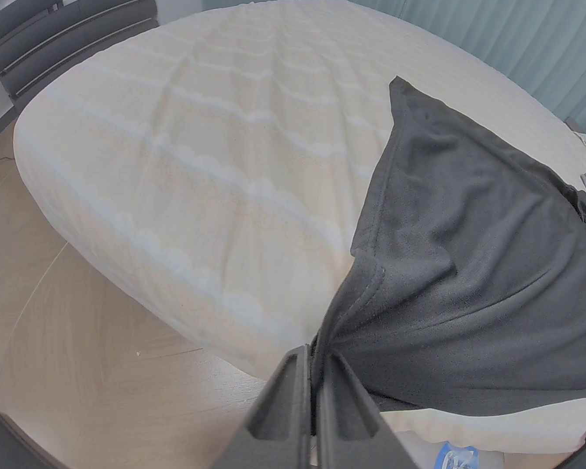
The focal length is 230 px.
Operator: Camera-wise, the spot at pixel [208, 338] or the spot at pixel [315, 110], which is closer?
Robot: the spot at pixel [208, 338]
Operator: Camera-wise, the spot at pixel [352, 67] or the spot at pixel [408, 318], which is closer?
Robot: the spot at pixel [408, 318]
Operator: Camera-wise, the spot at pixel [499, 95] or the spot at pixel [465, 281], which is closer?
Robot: the spot at pixel [465, 281]
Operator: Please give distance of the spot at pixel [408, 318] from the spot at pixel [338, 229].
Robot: around 0.076 meters
